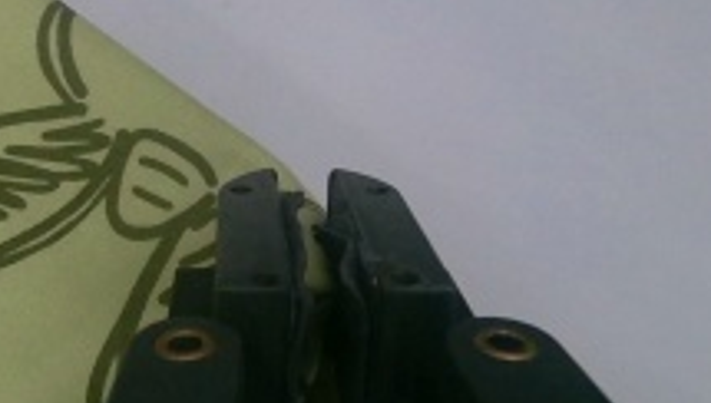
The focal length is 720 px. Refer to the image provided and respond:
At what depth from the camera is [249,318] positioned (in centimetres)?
7.4

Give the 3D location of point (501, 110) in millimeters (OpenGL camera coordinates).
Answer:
(35, 23, -186)

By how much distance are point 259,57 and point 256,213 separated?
9.0cm

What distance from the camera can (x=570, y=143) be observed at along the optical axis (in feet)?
0.61

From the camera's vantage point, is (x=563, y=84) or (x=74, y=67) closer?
(x=74, y=67)

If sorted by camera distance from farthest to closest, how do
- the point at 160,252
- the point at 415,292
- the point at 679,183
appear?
the point at 679,183 → the point at 160,252 → the point at 415,292

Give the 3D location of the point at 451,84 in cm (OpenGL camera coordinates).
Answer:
(2.3, 3.0, -18.6)

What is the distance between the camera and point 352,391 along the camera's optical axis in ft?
0.27

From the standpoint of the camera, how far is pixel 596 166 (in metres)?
0.19

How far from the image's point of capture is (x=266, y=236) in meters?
0.09

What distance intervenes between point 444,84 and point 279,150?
0.05 metres

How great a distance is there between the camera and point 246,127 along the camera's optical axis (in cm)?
16.2

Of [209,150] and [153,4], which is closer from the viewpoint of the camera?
[209,150]

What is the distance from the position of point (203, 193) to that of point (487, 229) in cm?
6.9

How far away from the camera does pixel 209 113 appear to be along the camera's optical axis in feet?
0.47

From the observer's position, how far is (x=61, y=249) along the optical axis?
0.11 metres

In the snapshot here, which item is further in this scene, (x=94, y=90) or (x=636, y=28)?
(x=636, y=28)

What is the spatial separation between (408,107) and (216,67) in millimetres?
47

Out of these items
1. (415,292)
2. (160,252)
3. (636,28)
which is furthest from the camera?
(636,28)

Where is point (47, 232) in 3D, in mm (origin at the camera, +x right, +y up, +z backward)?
(-52, -5, -115)

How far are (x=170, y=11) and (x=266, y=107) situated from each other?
0.04m

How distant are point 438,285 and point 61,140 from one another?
0.270ft

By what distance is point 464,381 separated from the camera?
67 millimetres
